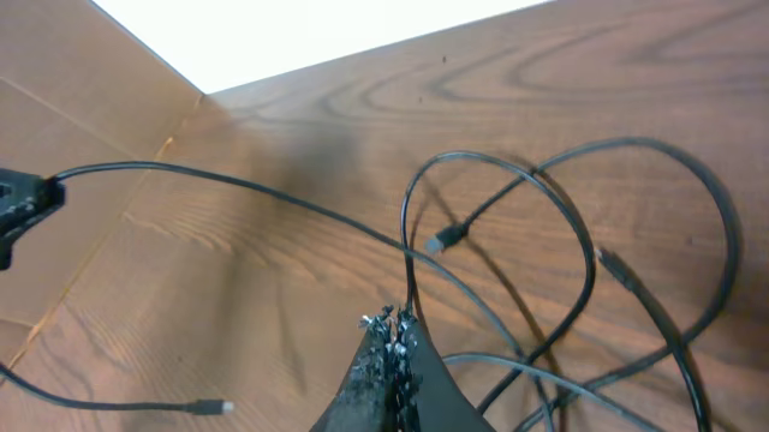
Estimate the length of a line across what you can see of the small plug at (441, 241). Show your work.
Physical span ≈ 3.5 cm
Edge pixels: (428, 250), (463, 227)
Span in the image = √((463 - 428)² + (250 - 227)²) = 42 px
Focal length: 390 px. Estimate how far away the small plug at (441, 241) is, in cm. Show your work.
Depth = focal length · physical span / span in the image = 390 · 3.5 / 42 = 32.5 cm
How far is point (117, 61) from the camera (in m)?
0.799
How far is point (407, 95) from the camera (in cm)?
45.2
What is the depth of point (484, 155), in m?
0.339
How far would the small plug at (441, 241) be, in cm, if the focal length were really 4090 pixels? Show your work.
Depth = focal length · physical span / span in the image = 4090 · 3.5 / 42 = 340.8 cm
